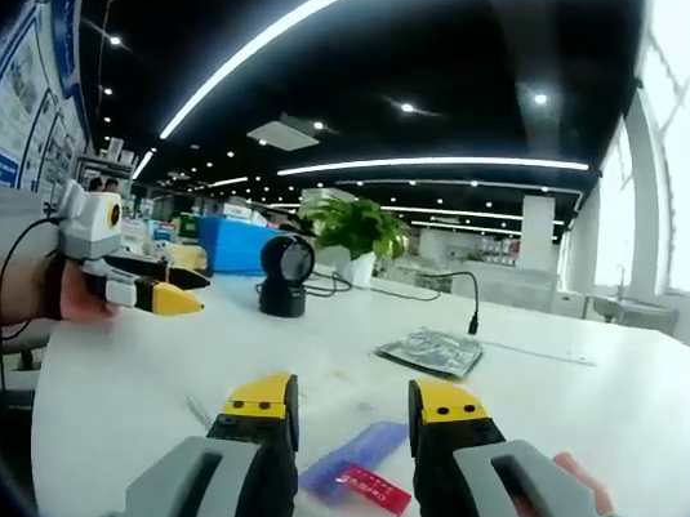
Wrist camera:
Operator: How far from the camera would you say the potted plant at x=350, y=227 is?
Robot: I'd estimate 90.2 centimeters.
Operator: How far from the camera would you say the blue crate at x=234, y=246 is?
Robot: I'd estimate 69.9 centimeters.
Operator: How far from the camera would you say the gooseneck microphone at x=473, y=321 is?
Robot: I'd estimate 46.4 centimeters.
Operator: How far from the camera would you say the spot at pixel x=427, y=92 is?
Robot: I'd estimate 260.4 centimeters.
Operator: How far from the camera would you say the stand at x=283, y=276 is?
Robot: I'd estimate 43.7 centimeters.
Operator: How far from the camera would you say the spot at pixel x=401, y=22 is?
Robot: I'd estimate 168.9 centimeters.
